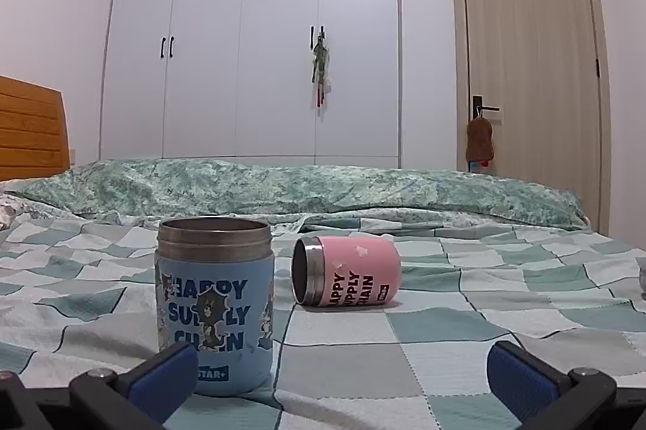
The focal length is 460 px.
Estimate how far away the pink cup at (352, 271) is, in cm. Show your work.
Real size ≈ 12.5 cm
Edge pixels: (291, 271), (400, 271)
Apparent size = 400 − 291 = 109 px
Distance = focal length × real size ÷ apparent size = 460 × 12.5 ÷ 109 = 52.8 cm
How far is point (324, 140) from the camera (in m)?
2.319
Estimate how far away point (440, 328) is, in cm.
42.1
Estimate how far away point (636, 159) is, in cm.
203.4
